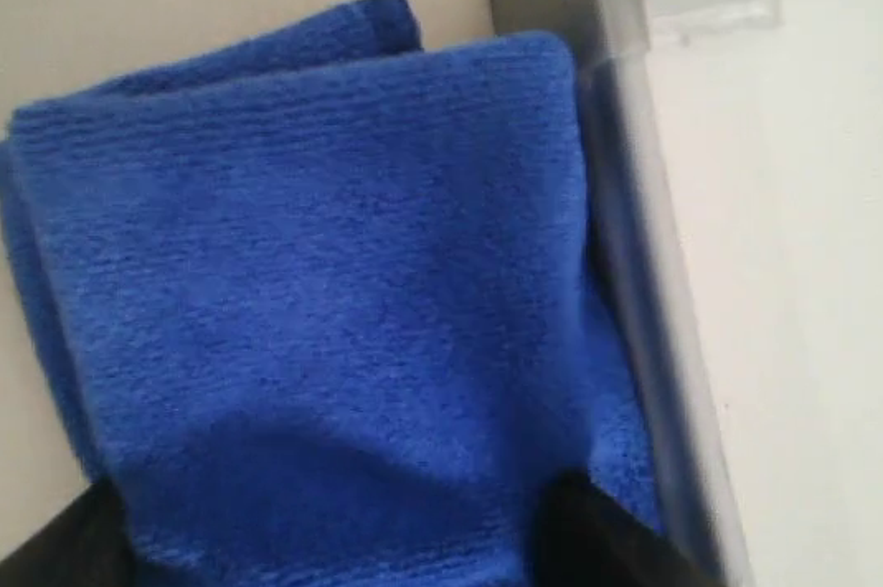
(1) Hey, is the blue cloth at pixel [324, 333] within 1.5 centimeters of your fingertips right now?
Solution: No.
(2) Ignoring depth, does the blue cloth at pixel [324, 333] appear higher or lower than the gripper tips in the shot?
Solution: Higher.
